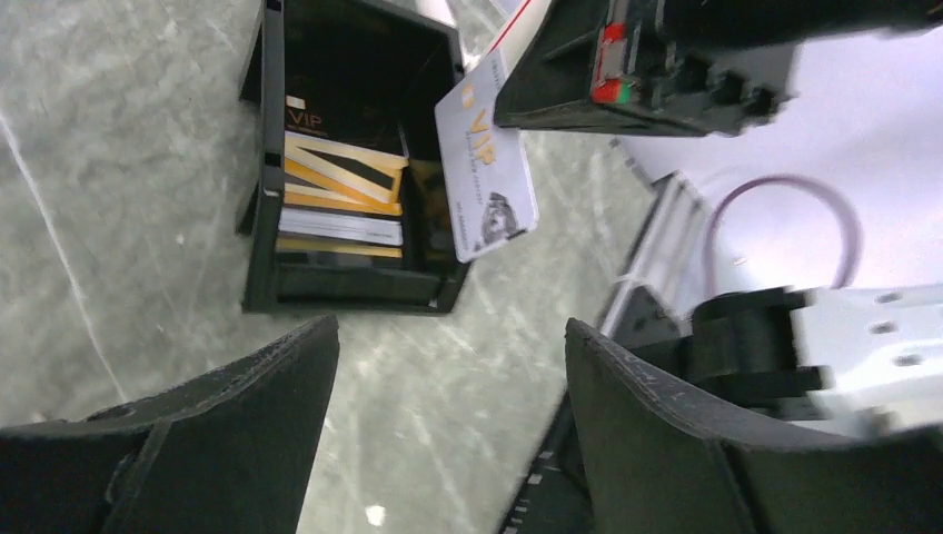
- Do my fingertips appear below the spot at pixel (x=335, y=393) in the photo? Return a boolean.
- False.
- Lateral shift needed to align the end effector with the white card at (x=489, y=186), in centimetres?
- 1.4 cm right, approximately.
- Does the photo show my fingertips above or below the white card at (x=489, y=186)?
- In the photo, the fingertips are below the white card at (x=489, y=186).
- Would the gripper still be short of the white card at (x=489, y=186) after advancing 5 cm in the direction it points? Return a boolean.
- True
